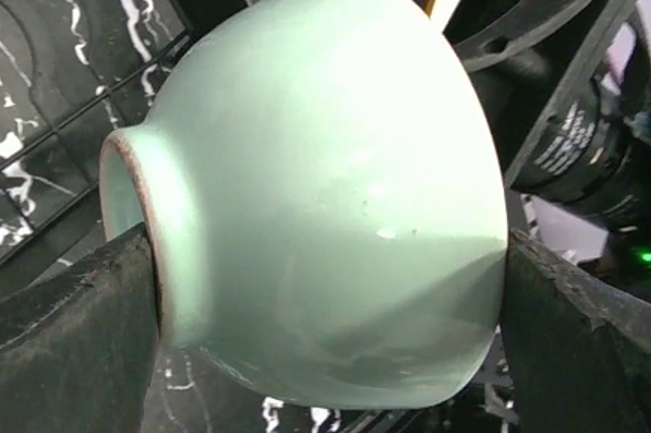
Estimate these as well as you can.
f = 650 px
The pale green bowl appears at a camera distance of 125mm.
The width across the pale green bowl works out to 75mm.
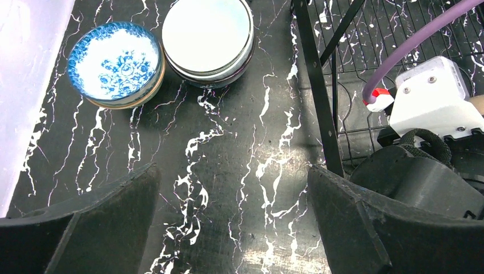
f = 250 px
The blue-and-white bowl at pixel (116,58) appears at a camera distance of 346mm.
The width across the blue-and-white bowl at pixel (116,58) works out to 121mm.
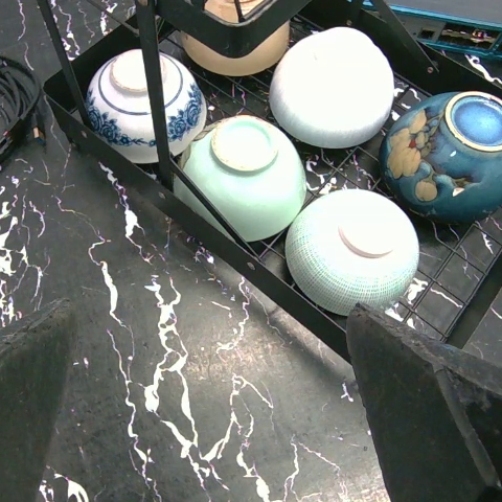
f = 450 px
The white bowl at pixel (333,75) appears at a camera distance of 389mm.
The width across the white bowl at pixel (333,75) works out to 112mm.
